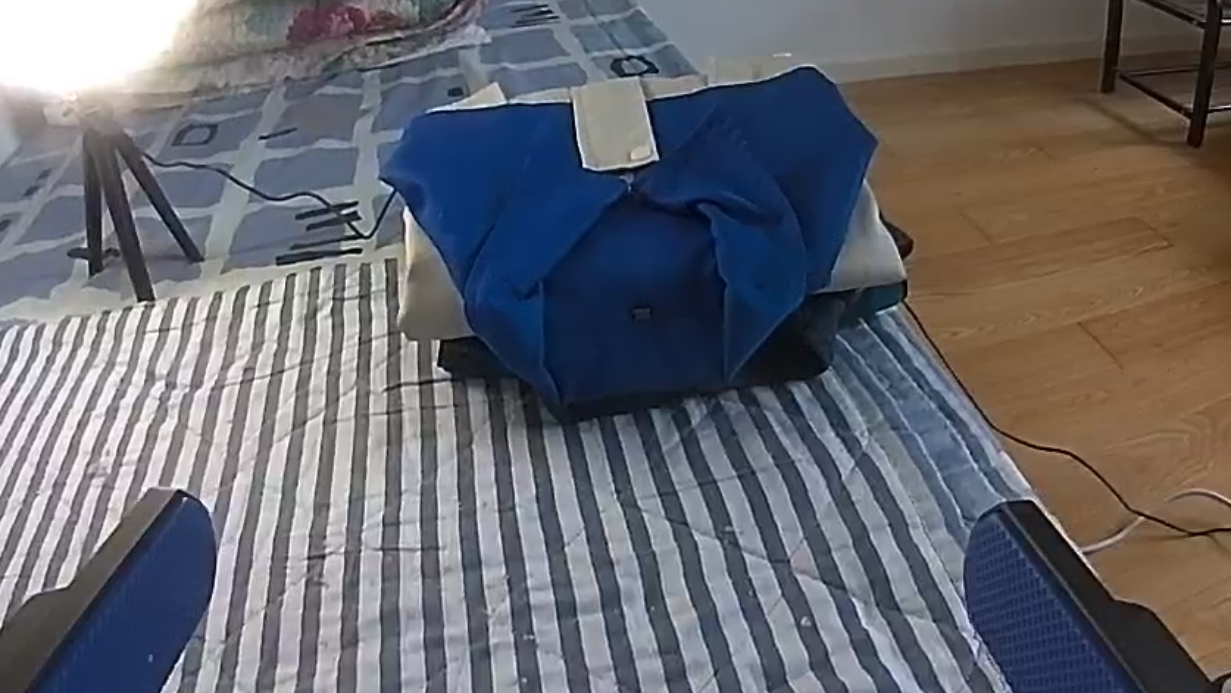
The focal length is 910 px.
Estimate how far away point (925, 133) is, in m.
1.67
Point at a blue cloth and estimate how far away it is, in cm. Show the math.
Pixel: (646, 280)
Endpoints: (448, 266), (848, 219)
Apparent span = √((848 - 448)² + (266 - 219)²) = 403 px
True span ≈ 24.6 cm
Depth = focal length · true span / apparent span = 910 · 24.6 / 403 = 55.5 cm
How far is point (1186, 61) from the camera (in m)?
1.85
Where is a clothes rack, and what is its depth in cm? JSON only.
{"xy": [1202, 8], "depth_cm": 153.0}
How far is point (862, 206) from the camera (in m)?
0.57
